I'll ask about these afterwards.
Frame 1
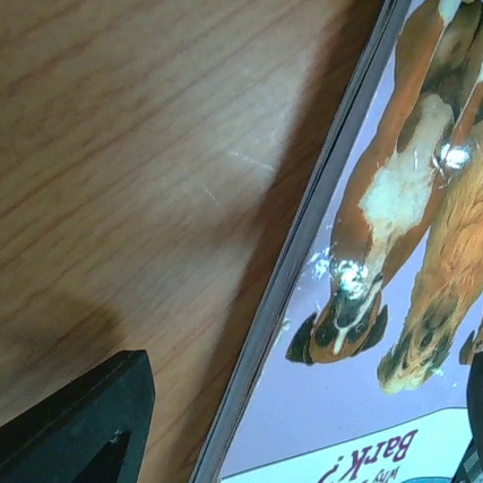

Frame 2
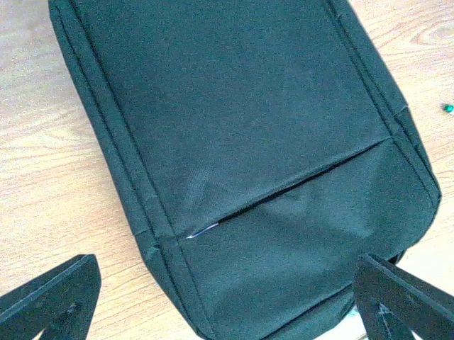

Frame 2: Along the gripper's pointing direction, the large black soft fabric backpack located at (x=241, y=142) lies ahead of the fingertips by 18 centimeters.
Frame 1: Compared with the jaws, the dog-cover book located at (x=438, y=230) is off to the right.
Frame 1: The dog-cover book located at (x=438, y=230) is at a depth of 13 centimeters.
